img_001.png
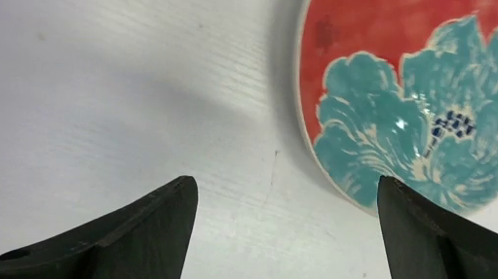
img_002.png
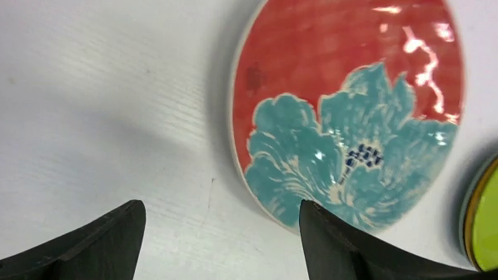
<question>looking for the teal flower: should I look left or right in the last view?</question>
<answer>right</answer>
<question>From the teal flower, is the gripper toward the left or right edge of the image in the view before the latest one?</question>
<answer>left</answer>
